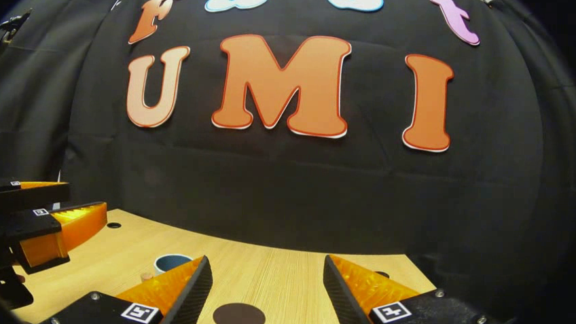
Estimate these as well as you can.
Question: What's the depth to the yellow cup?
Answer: I can't spot any yellow cup.

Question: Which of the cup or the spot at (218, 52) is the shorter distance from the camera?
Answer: The cup is closer.

